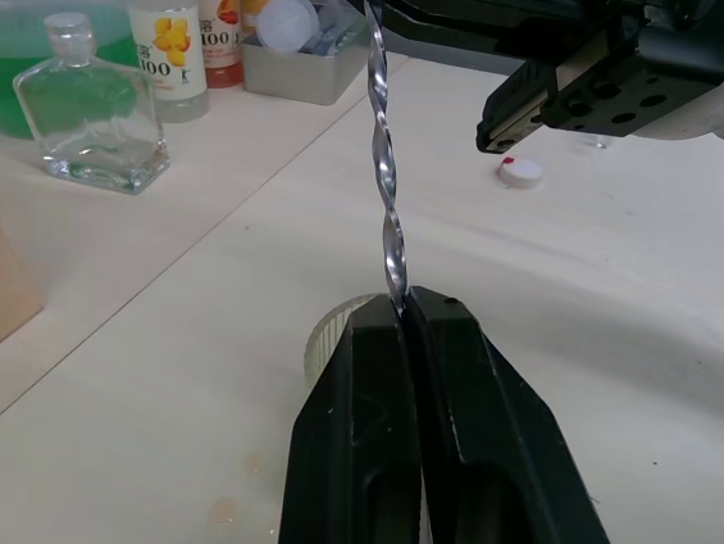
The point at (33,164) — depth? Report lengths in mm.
440 mm.
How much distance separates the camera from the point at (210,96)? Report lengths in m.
0.544 m.
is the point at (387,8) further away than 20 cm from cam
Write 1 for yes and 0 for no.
0
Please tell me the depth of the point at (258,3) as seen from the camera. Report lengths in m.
0.589 m.
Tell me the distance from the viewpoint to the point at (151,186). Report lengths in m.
0.425 m.
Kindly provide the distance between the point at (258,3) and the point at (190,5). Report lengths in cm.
16.4 cm.
